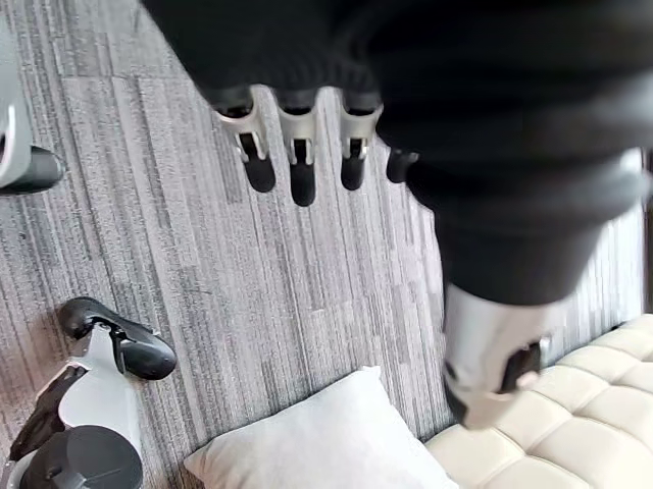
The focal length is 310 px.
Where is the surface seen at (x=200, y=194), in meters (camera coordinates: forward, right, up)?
(0.582, -0.251, 0.111)

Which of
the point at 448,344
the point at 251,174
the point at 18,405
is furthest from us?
the point at 18,405

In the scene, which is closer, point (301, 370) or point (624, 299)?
point (301, 370)

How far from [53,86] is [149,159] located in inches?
6.36

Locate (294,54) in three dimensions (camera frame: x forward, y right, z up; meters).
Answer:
(0.065, -0.008, 0.042)

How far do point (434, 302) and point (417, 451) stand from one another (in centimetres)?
41.0

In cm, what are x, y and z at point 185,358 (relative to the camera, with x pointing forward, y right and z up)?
(58.0, -27.9, -19.7)

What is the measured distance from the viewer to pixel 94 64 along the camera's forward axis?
0.50 metres

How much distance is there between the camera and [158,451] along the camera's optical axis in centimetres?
56.2

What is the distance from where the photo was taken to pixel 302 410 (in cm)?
64.0

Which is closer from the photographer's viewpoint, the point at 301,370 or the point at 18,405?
the point at 18,405

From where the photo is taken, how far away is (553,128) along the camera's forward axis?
4.8cm

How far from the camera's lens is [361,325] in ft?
2.50

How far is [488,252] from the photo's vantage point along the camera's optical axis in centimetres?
6.4

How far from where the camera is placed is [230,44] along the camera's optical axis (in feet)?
0.21

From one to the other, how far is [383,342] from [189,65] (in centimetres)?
79.0

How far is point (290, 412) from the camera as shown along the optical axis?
639 millimetres

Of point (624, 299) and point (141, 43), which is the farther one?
point (624, 299)

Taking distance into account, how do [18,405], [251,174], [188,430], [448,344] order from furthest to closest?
[188,430]
[18,405]
[251,174]
[448,344]

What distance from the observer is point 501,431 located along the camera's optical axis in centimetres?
79.0

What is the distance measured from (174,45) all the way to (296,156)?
9.7 centimetres

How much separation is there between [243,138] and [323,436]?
57.6 cm

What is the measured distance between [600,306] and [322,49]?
5.612 ft
